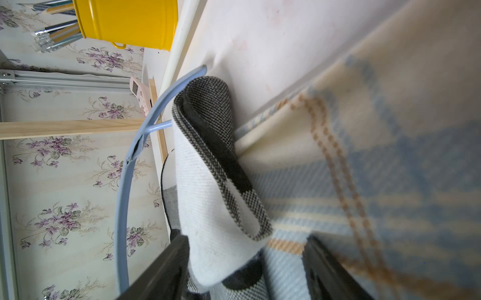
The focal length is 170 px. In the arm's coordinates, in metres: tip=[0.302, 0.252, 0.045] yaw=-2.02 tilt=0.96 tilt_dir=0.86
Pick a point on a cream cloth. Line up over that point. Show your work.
Cream cloth: pixel (364, 130)
Where the gripper would land: (256, 237)
Offset right in the image: about 0.039 m
Offset up in the image: about 0.063 m
Image right, in the arm's axes = (cos(yaw), sin(yaw)) = (cos(-2.02), sin(-2.02)) = (-0.434, -0.901)
Image up, in the arm's axes = (-sin(yaw), cos(yaw)) = (0.901, -0.434)
Move = offset right * image right + offset up * image up = 0.039 * (-0.434, -0.901) + 0.063 * (0.901, -0.434) = (0.040, -0.062) m
Goal = tip + move = (0.302, 0.252) + (0.040, -0.062) = (0.342, 0.190) m
Length of the move = sqrt(0.040^2 + (-0.062)^2) = 0.074 m
Lined up to begin with (within 0.02 m)? 0.074 >= 0.02, so no
